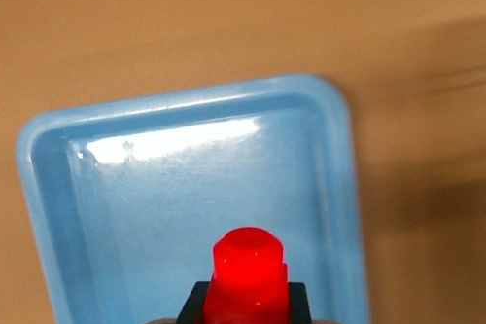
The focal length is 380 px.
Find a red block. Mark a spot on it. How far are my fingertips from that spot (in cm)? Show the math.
Where the fingertips would meet: pixel (248, 319), depth ≈ 16.4 cm
Red block: pixel (247, 309), depth ≈ 13.1 cm
Ahead = object depth - fingertip depth = 13.1 - 16.4 = -3.3 cm
Right of the fingertips ≈ 0.2 cm
Down from the fingertips ≈ -1.6 cm
Straight-line distance = sqrt(ahead^2 + right^2 + down^2) = sqrt((-3.3)^2 + 0.2^2 + (-1.6)^2) = 3.7 cm
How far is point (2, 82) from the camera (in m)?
0.309
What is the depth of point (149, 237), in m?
0.320
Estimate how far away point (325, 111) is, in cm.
26.2
